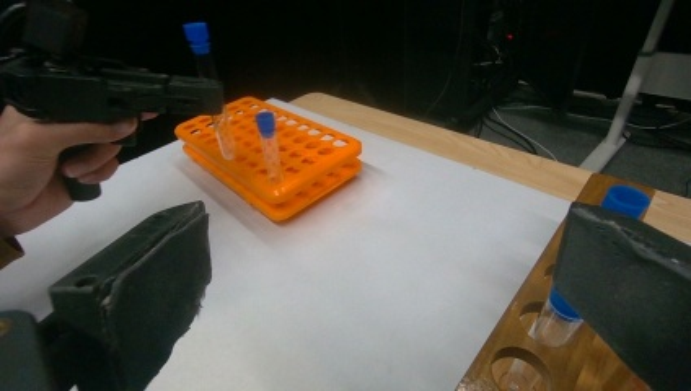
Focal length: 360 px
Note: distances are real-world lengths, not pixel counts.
Calculate the distance from point x=38, y=295 to point x=383, y=23. Approximately 147.0 centimetres
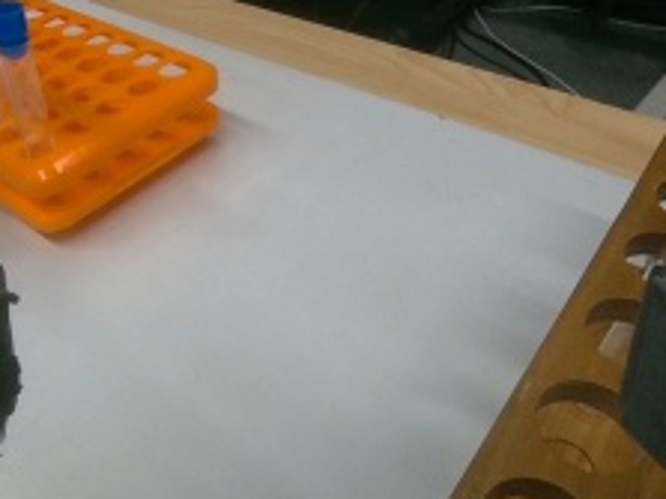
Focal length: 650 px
Calculate the distance from point x=568, y=58 to point x=88, y=255. Approximately 163.5 centimetres
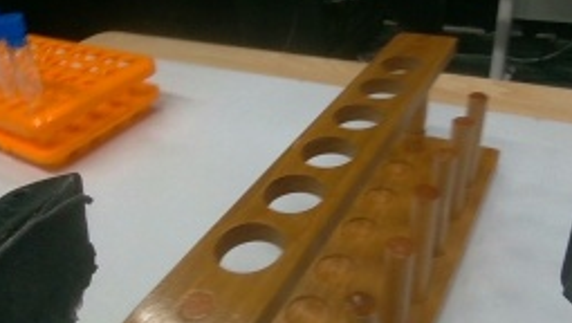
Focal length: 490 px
Calculate the distance from point x=261, y=25 to point x=393, y=77. Approximately 143.4 centimetres
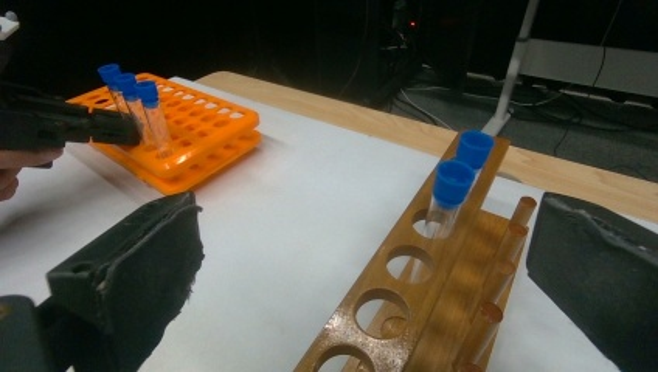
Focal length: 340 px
Calculate the distance from point x=326, y=28 to point x=595, y=262. Approximately 153.8 centimetres
